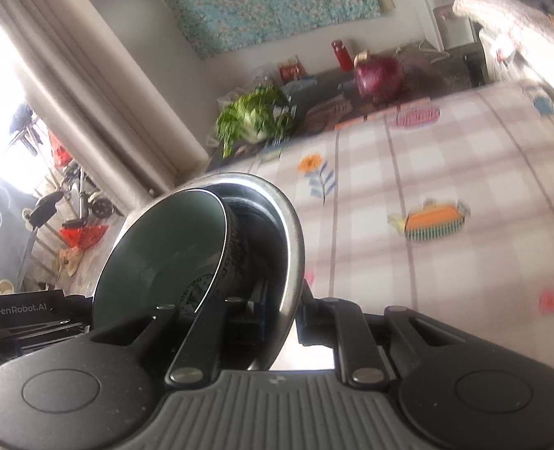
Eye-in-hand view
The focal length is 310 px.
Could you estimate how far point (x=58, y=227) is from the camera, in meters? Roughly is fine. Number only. 2.0
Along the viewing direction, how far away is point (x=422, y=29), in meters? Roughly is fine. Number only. 1.5
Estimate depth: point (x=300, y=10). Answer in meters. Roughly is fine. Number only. 1.5
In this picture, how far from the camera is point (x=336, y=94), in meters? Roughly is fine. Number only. 0.6
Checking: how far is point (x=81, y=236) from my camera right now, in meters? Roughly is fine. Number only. 1.9
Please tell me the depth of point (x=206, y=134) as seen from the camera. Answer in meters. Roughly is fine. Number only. 1.8
